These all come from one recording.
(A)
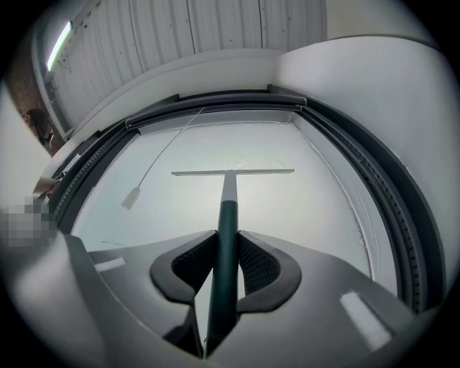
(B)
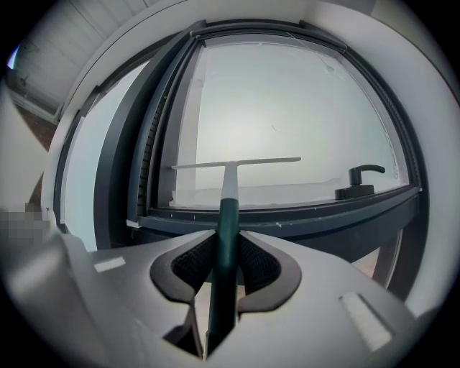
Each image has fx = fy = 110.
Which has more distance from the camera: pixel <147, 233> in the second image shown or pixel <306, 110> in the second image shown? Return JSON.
{"result": "pixel <306, 110> in the second image shown"}
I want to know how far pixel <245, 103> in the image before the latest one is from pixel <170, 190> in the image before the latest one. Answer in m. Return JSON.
{"result_m": 0.364}
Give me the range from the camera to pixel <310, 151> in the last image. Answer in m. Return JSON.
{"result_m": 0.196}
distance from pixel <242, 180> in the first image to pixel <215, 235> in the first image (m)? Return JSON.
{"result_m": 0.133}
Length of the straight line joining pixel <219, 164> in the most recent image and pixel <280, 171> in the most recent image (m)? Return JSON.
{"result_m": 0.120}
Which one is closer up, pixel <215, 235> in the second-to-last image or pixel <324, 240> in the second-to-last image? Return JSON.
{"result": "pixel <215, 235> in the second-to-last image"}
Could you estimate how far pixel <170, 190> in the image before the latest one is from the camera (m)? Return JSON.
{"result_m": 0.210}
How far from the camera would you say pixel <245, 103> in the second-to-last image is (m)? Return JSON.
{"result_m": 0.333}
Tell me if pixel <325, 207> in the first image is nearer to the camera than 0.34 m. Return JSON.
{"result": true}
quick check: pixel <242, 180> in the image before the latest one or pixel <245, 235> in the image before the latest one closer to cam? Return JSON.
{"result": "pixel <245, 235> in the image before the latest one"}
